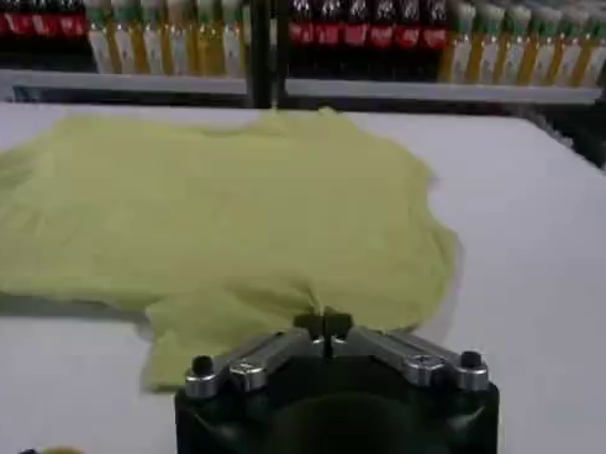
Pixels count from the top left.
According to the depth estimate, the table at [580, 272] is 34cm from the camera.
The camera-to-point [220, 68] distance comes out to 115cm.
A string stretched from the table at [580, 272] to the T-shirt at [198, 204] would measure 35cm.
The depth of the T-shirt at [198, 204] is 41cm.
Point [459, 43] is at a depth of 108cm.
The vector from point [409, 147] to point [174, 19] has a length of 85cm.
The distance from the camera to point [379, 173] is 47cm.
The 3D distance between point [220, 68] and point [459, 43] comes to 65cm.
